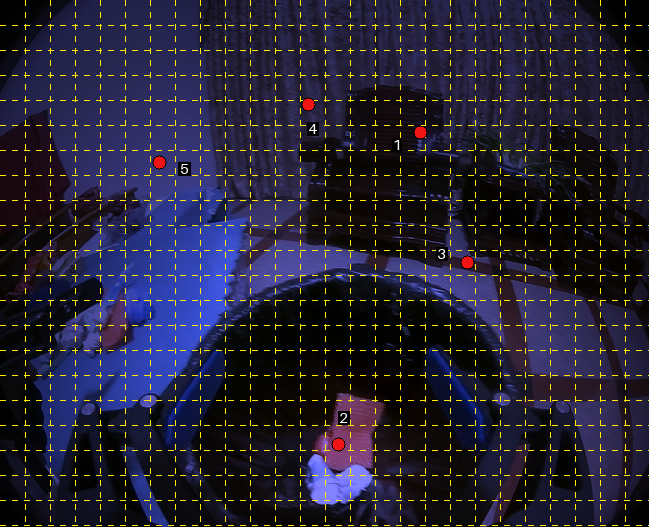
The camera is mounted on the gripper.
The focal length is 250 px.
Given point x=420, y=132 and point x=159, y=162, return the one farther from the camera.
Point x=159, y=162.
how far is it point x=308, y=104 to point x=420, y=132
1.01 m.
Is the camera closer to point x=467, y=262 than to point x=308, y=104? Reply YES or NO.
YES.
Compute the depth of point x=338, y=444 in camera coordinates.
0.35 m.
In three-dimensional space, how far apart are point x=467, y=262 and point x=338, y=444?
1.24 m.
